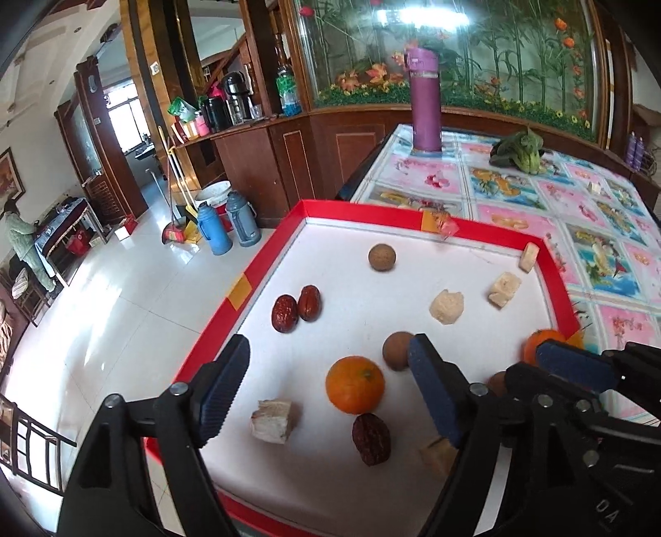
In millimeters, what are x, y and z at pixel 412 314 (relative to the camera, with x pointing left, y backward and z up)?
(-62, -178, -31)

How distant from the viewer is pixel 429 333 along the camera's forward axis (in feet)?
0.54

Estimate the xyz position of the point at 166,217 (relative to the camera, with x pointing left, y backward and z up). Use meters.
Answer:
(1.791, -2.361, 0.614)

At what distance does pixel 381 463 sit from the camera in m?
0.11

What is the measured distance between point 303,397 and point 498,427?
0.12 meters

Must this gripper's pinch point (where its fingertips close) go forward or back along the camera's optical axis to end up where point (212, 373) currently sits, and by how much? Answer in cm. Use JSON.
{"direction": "back", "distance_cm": 5.1}

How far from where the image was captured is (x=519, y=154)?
0.34 metres

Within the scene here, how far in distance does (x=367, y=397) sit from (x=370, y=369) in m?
0.01

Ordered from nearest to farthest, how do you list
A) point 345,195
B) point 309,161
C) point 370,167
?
point 345,195 → point 370,167 → point 309,161

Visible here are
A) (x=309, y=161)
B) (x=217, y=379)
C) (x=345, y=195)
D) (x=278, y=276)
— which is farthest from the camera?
(x=309, y=161)

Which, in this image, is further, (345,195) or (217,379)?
(345,195)

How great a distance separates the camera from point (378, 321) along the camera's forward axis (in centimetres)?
17.7

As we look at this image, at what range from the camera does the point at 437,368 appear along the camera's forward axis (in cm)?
8.1

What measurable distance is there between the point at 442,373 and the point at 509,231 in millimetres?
199

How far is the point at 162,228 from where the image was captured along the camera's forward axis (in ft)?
7.08

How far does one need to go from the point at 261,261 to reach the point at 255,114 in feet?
5.05

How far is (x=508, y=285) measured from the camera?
0.15 metres

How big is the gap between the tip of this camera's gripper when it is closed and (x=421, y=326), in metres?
0.08

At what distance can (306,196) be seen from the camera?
61.40 inches

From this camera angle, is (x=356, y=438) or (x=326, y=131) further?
(x=326, y=131)

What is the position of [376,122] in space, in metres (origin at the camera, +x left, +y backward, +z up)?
(-0.257, -1.149, 0.785)

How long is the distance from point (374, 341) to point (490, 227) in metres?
0.16

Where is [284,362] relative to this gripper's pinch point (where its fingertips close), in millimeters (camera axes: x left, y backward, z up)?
(29, -30, -26)

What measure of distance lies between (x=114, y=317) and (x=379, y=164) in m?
1.96

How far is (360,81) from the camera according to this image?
105.9cm

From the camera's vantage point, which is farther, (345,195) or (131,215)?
(131,215)

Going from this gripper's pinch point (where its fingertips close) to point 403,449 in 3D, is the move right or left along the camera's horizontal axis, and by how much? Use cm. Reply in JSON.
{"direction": "right", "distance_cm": 4.2}
